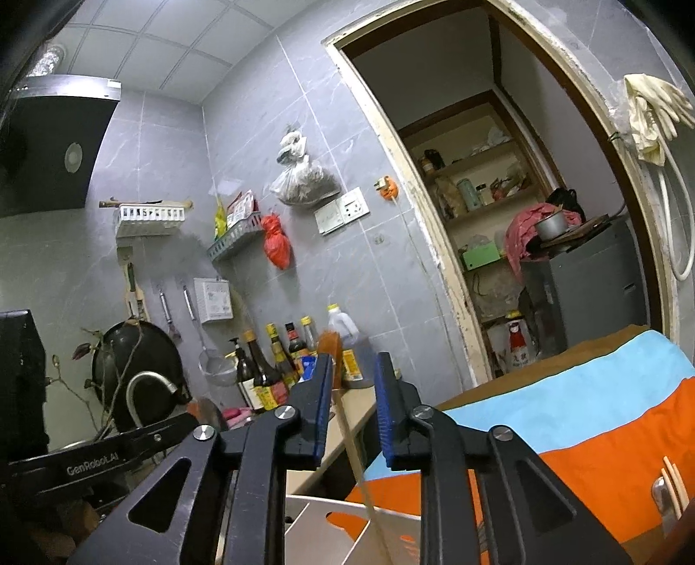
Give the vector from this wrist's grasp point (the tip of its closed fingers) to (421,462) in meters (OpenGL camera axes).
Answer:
(0.020, -0.013, 0.065)

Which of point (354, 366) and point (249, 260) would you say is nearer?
point (354, 366)

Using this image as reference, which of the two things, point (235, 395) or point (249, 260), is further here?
point (249, 260)

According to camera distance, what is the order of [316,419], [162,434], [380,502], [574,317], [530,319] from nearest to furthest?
[316,419]
[162,434]
[380,502]
[574,317]
[530,319]

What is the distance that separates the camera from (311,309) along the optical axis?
89.3cm

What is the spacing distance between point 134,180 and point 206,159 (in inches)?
17.17

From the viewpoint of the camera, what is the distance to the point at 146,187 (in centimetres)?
75.9

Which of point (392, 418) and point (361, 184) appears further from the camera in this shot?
point (361, 184)

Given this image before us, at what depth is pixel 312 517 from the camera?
0.508ft

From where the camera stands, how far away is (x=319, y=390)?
92 millimetres

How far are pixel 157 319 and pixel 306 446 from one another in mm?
881

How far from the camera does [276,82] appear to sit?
838 millimetres

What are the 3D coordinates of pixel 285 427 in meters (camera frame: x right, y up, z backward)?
(-0.019, -0.040, -0.071)

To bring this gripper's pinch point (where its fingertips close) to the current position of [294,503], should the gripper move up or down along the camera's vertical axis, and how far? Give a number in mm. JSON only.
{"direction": "down", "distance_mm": 131}

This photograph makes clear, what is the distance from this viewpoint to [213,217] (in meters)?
1.033

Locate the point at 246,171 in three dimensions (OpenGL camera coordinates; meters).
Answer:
(-0.423, 0.498, -0.962)

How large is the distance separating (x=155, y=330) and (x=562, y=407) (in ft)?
3.090

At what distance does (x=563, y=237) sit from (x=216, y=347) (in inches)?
61.44

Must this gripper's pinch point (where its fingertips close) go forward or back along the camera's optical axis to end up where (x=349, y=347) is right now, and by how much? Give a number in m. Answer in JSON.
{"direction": "forward", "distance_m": 0.601}

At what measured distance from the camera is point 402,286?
2.440ft

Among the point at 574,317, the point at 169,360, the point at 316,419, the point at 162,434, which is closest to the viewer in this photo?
the point at 316,419

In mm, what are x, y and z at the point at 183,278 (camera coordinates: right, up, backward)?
(-603, 51, -834)

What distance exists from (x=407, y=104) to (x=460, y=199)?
0.895 meters

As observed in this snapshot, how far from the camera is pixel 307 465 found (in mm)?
65

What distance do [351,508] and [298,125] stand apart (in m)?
1.030

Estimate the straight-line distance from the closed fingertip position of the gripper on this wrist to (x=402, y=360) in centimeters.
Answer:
68.2

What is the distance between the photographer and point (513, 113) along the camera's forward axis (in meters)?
1.338
